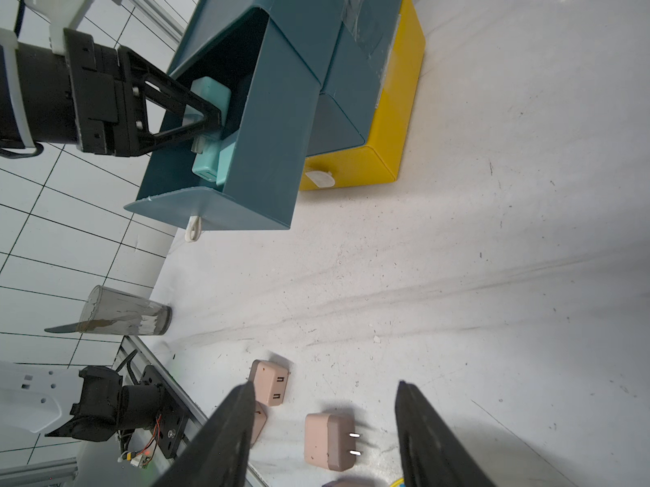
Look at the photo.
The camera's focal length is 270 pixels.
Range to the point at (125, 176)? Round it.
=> Around 0.68 m.
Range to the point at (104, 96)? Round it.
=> Around 0.18 m.
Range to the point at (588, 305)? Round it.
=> Around 0.20 m.
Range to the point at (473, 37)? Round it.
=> Around 0.34 m.
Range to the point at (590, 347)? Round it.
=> Around 0.19 m.
